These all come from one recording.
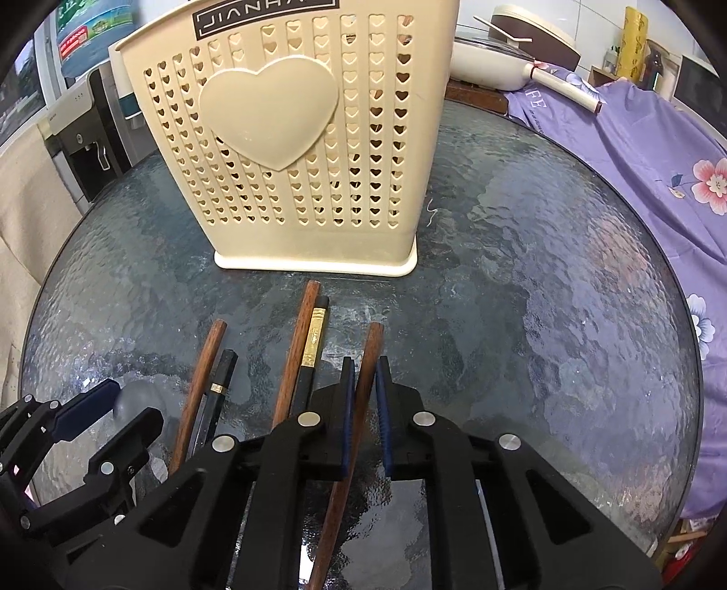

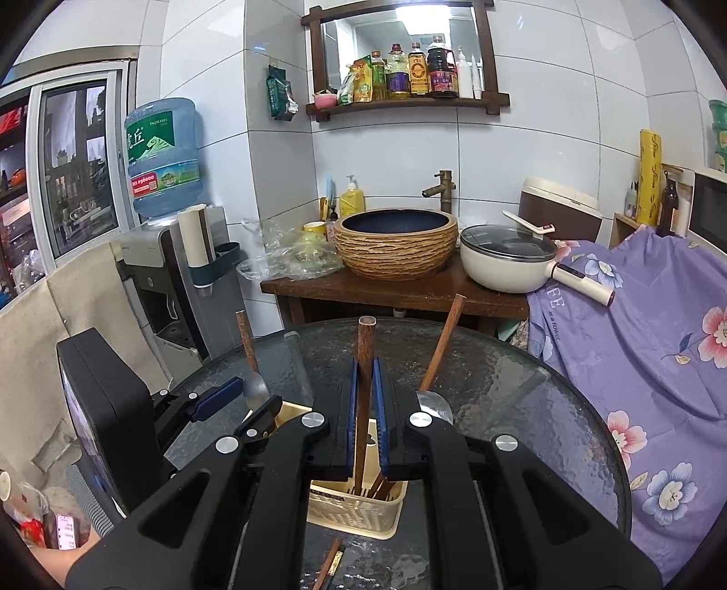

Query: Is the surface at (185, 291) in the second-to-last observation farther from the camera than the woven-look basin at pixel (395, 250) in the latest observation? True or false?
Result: false
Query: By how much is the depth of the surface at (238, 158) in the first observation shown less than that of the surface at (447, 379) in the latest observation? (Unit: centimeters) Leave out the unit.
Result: 34.1
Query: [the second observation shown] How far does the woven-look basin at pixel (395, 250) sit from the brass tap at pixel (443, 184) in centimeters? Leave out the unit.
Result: 38.1
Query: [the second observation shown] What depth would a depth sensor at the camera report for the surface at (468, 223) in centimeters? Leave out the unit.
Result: 101.1
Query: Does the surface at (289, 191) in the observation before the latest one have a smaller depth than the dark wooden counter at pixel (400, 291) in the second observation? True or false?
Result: true
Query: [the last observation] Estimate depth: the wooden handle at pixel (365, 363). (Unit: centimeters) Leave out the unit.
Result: 12.2
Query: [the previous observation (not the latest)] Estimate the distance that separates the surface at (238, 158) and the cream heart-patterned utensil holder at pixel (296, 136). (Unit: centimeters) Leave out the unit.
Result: 3.0
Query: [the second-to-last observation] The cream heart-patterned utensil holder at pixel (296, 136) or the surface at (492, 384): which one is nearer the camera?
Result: cream heart-patterned utensil holder at pixel (296, 136)
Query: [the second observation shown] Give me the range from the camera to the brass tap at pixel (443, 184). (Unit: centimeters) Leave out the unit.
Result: 89.2
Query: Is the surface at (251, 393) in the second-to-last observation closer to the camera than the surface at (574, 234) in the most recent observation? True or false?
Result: true
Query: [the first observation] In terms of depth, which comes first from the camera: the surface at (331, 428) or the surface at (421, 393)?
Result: surface at (331, 428)
